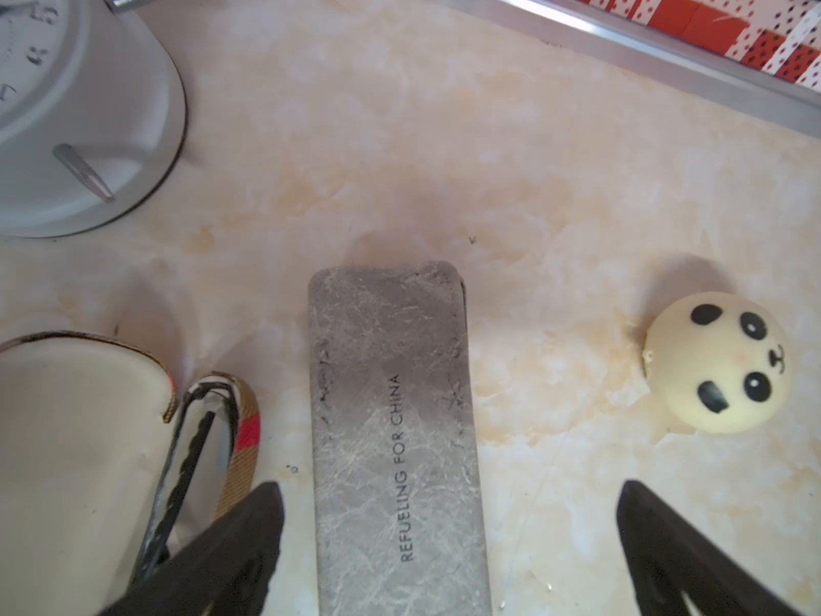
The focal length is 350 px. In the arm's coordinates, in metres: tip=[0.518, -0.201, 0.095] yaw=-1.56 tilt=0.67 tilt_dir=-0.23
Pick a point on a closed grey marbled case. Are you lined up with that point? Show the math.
Closed grey marbled case: pixel (393, 427)
Spot straight below the gripper: (426, 458)
Gap right in the image ≈ -0.013 m
Gap up in the image ≈ 0.012 m
Image right, in the arm's axes = (cos(yaw), sin(yaw)) = (cos(-1.56), sin(-1.56)) = (0.011, -1.000)
Image up, in the arm's axes = (-sin(yaw), cos(yaw)) = (1.000, 0.011)
Move = gap right · image right + gap up · image up = -0.013 · (0.011, -1.000) + 0.012 · (1.000, 0.011) = (0.012, 0.013) m
New position = tip + move = (0.518, -0.201) + (0.012, 0.013) = (0.530, -0.188) m
Length of the move = √(0.012² + 0.013²) = 0.018 m
Lined up (within 0.02 m)? 0.018 < 0.02, so yes
